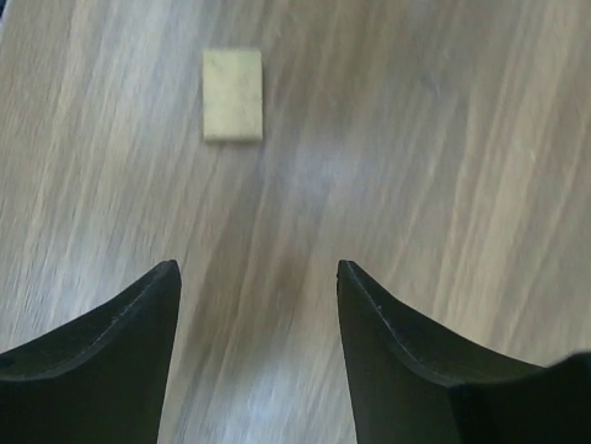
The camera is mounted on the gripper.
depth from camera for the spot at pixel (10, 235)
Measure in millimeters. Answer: It's 177 mm away.
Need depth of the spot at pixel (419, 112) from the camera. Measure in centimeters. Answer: Around 19 cm.
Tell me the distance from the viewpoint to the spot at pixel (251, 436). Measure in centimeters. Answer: 19 cm or so.
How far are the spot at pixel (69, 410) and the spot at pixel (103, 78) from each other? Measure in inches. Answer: Somewhere around 6 in.
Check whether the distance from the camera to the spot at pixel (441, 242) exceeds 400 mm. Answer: no
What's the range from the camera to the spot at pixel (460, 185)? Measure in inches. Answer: Roughly 8 in from the viewpoint.
